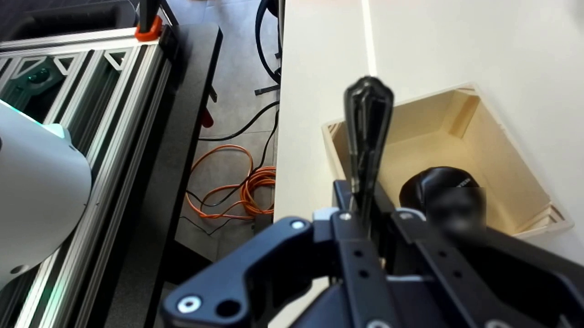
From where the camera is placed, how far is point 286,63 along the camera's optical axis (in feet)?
1.345

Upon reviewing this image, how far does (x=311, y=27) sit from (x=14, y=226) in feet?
1.228

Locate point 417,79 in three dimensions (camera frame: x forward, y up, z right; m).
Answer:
(0.364, 0.093, 0.134)

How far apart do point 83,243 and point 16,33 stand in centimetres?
40.8

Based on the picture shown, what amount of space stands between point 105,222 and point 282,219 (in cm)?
27.2

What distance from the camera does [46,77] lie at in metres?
0.463

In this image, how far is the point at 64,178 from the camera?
304 mm

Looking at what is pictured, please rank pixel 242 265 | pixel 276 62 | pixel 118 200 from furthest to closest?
pixel 276 62 → pixel 118 200 → pixel 242 265

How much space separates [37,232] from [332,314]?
0.301 metres

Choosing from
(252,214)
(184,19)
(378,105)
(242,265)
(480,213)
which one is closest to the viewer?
(242,265)

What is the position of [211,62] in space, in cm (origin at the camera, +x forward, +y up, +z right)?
(44.4, 13.7, -11.0)

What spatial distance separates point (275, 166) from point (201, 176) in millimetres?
313

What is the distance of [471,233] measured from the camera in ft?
0.377

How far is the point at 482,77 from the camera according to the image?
0.351m

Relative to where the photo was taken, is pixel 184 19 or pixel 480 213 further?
pixel 184 19

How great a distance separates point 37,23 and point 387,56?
51.8 centimetres

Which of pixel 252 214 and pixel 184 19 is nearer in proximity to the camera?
pixel 252 214

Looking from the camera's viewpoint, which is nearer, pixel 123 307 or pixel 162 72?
pixel 123 307

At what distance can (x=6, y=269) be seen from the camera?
0.281 meters

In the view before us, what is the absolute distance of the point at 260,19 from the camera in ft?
4.440

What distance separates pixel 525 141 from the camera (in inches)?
12.16

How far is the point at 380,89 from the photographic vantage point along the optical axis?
0.451ft

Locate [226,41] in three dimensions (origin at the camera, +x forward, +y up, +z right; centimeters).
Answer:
(177.8, 66.1, -36.3)
